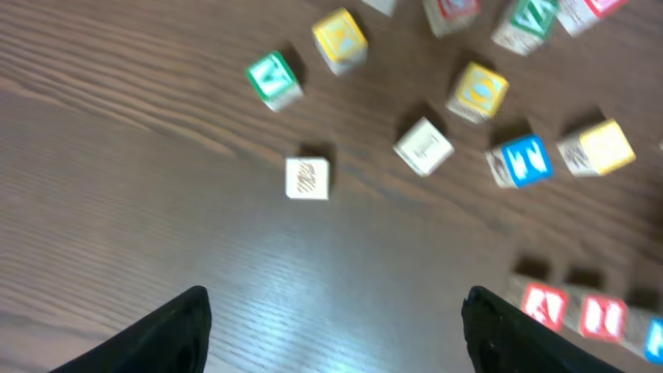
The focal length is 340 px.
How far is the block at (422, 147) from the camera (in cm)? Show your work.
Physical size ≈ 3.3 cm
Edge pixels: (408, 132), (439, 164)
Apparent size = sqrt((439 - 408)^2 + (164 - 132)^2) = 45 px
Depth = focal length * physical size / apparent size = 340 * 3.3 / 45 = 24.9 cm
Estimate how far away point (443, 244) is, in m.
0.282
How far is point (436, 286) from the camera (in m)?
0.283
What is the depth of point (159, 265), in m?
0.292
